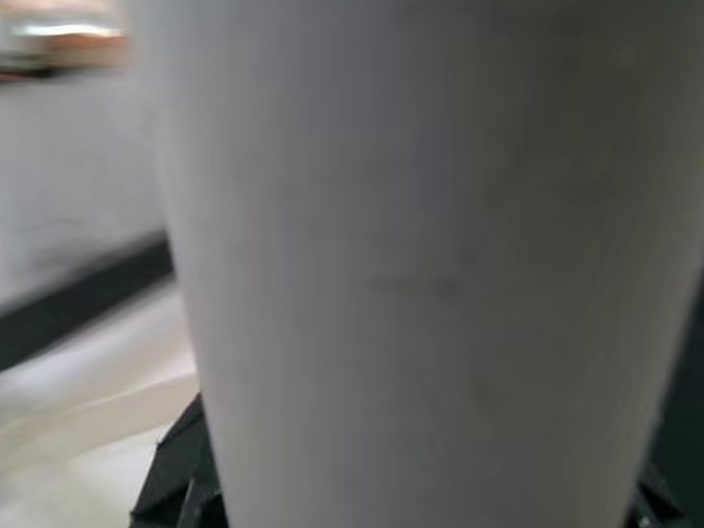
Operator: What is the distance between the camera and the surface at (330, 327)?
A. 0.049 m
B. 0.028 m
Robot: A
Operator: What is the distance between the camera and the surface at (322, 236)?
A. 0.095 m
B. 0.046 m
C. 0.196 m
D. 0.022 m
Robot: B
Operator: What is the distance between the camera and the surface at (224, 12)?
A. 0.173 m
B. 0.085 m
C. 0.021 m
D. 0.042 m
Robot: D
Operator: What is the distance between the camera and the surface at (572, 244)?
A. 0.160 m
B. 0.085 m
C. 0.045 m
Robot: C
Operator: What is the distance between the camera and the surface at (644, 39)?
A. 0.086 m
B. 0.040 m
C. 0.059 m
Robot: B
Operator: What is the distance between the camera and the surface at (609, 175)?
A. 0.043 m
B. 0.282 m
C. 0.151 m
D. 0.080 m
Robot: A
